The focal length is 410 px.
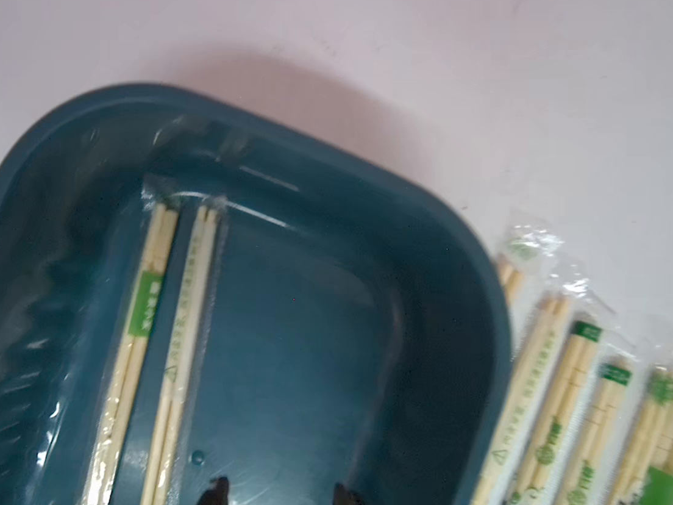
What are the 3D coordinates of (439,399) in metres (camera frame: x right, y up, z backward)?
(0.036, -0.050, -0.152)

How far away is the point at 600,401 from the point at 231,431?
0.163 metres

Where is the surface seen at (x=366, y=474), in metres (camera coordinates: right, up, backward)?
(0.012, -0.091, -0.177)

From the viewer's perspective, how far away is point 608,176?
0.205m

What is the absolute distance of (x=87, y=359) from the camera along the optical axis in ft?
0.532

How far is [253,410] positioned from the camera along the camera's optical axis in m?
0.173

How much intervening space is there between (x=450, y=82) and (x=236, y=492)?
196mm

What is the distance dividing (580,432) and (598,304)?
0.054 m

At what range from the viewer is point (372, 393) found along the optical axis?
18.2cm

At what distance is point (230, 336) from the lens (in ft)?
0.572

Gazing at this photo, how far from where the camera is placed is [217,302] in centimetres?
17.5

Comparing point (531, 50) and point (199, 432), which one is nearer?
point (199, 432)

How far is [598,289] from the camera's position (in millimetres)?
200

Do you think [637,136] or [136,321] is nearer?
[136,321]

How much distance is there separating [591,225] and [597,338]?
47 mm

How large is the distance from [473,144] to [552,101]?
0.130 ft

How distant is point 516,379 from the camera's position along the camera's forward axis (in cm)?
19.1

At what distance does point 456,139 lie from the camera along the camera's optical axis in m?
0.196

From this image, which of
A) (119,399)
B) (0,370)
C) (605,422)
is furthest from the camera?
(605,422)

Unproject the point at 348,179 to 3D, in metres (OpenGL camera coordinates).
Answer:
(0.003, 0.021, -0.128)

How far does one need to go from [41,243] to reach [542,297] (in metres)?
0.205

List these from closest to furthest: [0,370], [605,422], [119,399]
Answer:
[0,370] → [119,399] → [605,422]

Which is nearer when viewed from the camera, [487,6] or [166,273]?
[166,273]
